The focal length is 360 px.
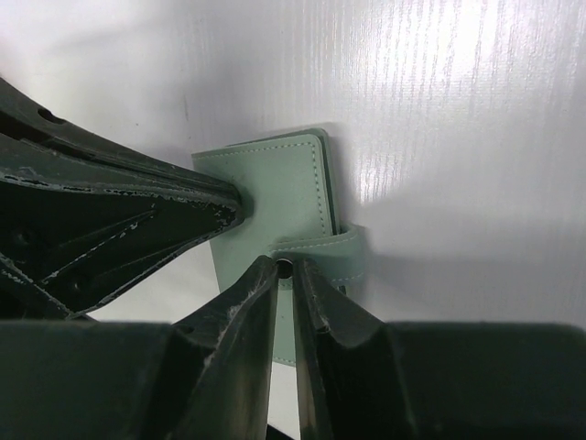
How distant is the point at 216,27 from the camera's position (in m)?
0.169

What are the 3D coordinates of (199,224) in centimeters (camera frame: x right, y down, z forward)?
(-4.0, 0.3, 15.7)

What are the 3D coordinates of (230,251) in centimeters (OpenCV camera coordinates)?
(-3.2, 1.8, 18.8)

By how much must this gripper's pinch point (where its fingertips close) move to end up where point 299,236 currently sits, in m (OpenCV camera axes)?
(0.007, -0.010, 0.011)

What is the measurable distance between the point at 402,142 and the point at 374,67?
0.097ft

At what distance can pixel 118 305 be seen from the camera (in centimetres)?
30.0

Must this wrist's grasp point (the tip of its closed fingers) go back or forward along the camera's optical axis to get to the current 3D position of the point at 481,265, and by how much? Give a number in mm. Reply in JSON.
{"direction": "back", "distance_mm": 19}

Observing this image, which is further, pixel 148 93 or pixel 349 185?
pixel 148 93

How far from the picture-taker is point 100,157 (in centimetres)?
13.4

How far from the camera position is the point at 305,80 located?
5.93 inches

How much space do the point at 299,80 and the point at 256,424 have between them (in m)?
0.127

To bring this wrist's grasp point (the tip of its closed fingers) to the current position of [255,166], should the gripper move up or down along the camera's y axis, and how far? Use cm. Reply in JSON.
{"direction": "up", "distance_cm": 4.2}

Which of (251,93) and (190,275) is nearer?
(251,93)

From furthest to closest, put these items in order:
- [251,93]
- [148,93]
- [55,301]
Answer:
1. [148,93]
2. [251,93]
3. [55,301]

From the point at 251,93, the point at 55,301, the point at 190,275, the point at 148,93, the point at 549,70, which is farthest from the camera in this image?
the point at 190,275

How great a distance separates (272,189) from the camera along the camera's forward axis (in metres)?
0.161

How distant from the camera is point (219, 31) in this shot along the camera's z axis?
16.8cm

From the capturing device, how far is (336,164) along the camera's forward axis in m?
0.153

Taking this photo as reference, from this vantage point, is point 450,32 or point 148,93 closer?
point 450,32

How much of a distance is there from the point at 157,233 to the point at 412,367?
0.447 feet

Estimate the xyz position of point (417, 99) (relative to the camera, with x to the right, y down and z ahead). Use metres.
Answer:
(0.045, -0.042, 0.128)

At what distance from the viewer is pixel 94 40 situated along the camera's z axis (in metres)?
0.223

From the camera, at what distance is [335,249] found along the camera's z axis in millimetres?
150

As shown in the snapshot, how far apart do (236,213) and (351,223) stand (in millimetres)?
52

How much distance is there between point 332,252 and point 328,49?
0.267ft

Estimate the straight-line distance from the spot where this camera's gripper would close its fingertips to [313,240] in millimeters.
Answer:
15

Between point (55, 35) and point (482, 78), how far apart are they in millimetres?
272
